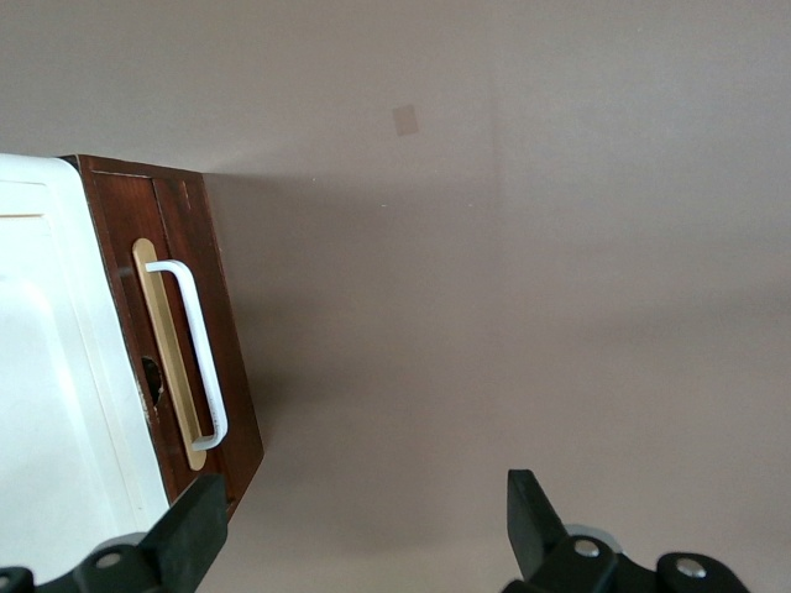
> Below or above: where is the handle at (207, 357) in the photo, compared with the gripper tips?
above
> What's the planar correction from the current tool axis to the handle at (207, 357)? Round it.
left: 15 cm / down: 4 cm
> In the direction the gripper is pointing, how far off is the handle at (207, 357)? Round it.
25 cm
